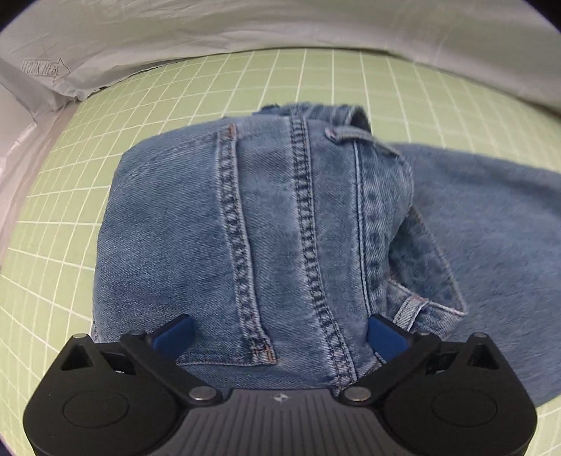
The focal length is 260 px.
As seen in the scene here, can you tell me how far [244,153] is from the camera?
14.0 centimetres

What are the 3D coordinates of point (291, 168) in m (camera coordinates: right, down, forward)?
(0.006, -0.048, 0.142)

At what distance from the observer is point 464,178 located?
17.9 cm

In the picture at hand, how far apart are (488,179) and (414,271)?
0.416ft

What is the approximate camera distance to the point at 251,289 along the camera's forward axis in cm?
12.8

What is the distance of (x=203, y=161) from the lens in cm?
13.9

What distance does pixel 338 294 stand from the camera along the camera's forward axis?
0.139 metres

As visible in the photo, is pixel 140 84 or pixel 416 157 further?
pixel 140 84

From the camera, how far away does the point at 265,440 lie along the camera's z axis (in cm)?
4.4

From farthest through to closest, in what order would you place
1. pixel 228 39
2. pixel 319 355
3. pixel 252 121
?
pixel 228 39 > pixel 252 121 > pixel 319 355

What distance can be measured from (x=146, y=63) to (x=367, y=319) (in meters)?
0.515

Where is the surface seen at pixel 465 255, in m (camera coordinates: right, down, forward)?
(0.131, 0.002, 0.150)

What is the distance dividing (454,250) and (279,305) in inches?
5.06

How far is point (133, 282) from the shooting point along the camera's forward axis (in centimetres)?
14.3

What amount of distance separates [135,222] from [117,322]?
66 mm

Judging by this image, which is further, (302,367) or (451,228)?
(451,228)

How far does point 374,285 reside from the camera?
0.144m
